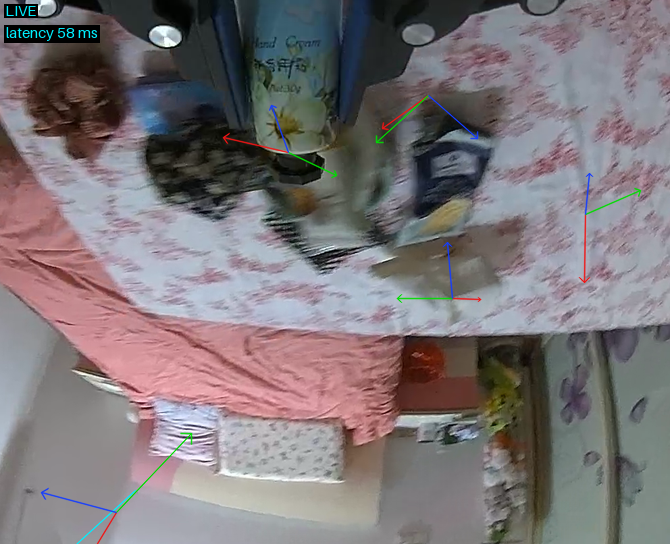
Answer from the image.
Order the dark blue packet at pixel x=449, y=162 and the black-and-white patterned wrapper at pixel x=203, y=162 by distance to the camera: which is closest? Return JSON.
{"value": "black-and-white patterned wrapper"}

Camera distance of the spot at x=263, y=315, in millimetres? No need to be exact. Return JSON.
{"value_mm": 498}

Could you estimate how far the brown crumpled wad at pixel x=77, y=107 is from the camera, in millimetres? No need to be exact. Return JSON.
{"value_mm": 222}

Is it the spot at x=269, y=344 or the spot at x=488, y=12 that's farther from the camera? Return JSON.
{"value": "spot at x=269, y=344"}

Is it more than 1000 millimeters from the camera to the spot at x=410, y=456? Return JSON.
{"value": true}

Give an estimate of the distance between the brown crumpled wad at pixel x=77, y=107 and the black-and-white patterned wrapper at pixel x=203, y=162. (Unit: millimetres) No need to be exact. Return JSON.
{"value_mm": 112}

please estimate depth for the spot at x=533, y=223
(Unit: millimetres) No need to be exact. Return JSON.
{"value_mm": 318}

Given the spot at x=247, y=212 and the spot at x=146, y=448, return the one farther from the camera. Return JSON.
{"value": "spot at x=146, y=448"}

